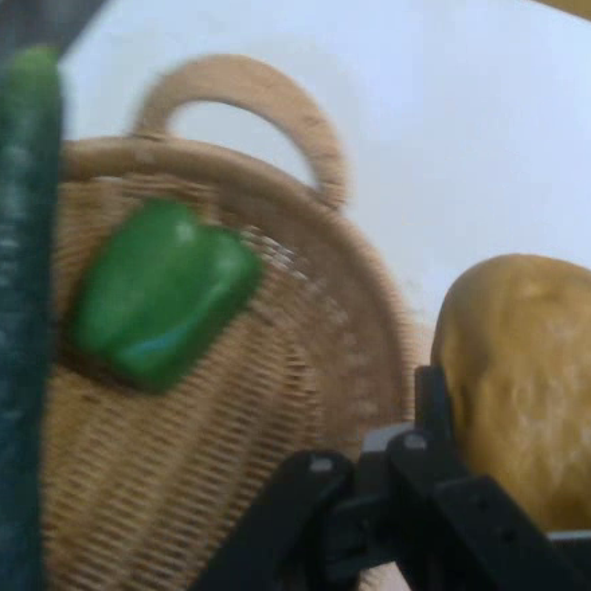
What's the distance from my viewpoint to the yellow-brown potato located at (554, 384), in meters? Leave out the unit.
0.16

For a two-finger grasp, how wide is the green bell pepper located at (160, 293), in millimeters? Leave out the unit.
79

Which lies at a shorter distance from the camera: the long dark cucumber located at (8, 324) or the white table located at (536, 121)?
long dark cucumber

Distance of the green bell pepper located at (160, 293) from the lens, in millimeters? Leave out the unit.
366

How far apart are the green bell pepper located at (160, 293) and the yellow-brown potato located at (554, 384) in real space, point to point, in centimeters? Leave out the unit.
25

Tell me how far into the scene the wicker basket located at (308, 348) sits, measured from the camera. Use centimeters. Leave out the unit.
42

